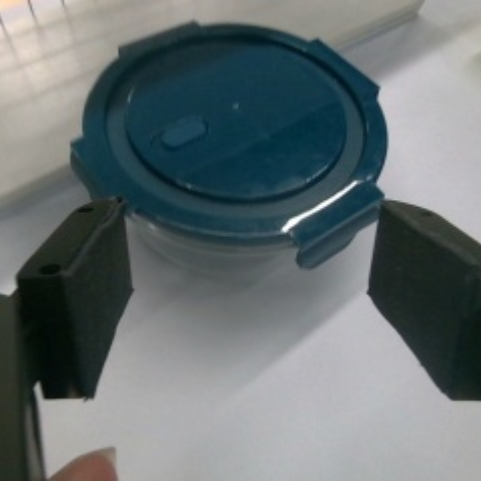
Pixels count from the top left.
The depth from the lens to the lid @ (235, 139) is 0.201 metres.
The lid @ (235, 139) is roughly 0.143 metres across.
